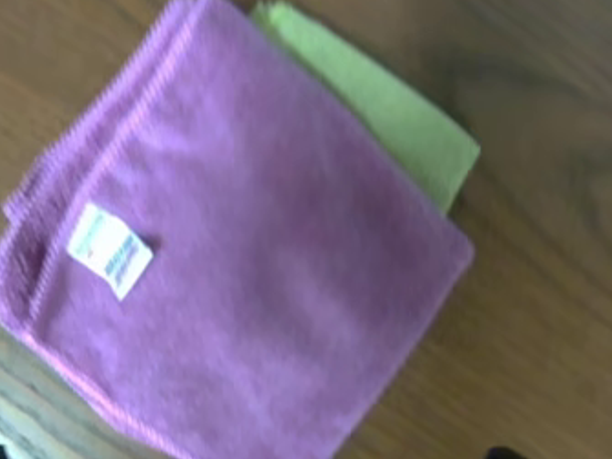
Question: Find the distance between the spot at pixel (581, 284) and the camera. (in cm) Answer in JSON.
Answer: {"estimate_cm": 30.8}

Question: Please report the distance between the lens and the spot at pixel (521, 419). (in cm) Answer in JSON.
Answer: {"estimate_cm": 29.4}

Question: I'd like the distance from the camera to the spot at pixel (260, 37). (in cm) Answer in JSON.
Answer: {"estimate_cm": 22.4}

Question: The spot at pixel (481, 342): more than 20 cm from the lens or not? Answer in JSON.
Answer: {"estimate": true}

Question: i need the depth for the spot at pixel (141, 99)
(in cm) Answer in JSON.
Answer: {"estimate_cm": 21.5}

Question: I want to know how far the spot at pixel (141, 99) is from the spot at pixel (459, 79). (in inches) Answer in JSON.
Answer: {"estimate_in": 6.3}

